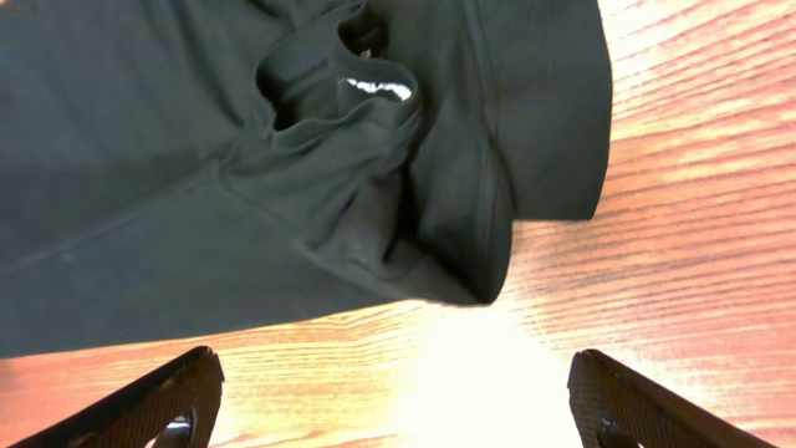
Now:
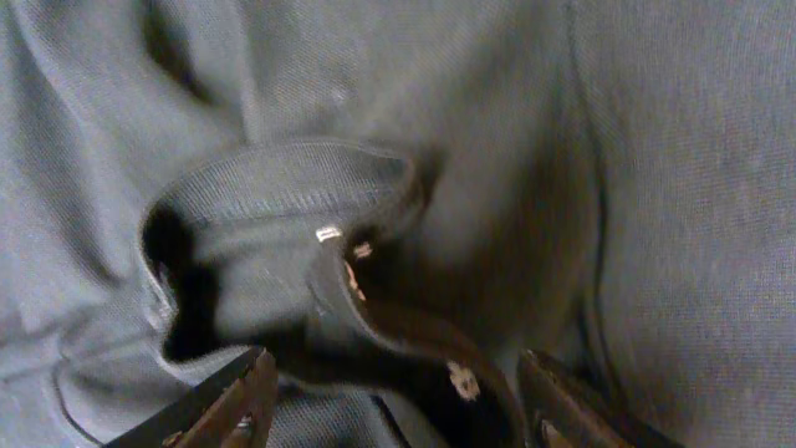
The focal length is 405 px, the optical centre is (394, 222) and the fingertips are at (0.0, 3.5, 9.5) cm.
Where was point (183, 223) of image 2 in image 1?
[272, 77]
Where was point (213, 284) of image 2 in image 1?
[292, 113]
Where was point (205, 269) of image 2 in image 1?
[288, 105]
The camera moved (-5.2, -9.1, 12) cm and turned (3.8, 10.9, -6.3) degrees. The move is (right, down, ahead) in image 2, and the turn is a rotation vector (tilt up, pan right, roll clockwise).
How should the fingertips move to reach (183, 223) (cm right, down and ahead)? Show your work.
In image 1: (272, 77)
Lens distortion: small
With the camera's turn undone = (272, 77) rotated by (-3.8, -10.9, 6.3) degrees = (203, 80)
Shift in y = 80 - 223 = -143 px
Pixels from centre = 80 - 222 = -142 px
Depth = (focal length · move down - pixels from centre · move ahead) / shift = (405 · (-9.1) - (-142) · 12) / (-143) = (-3685.5 - (-1704)) / (-143) = -1981.5 / (-143) = 13.9 cm
Right of the camera = (x - centre x) · depth / focal length = (183 - 394) · 13.9 / 405 = -7.2 cm
Down from the camera = (y - centre y) · depth / focal length = (223 - 222) · 13.9 / 405 = 0.0 cm
Offset = (right, down, depth) - fingertips = (-7.2, 0.0, 13.9) - (0.0, 3.5, 9.5) = (-7.2, -3.5, 4.4) cm
Between the fingers? no
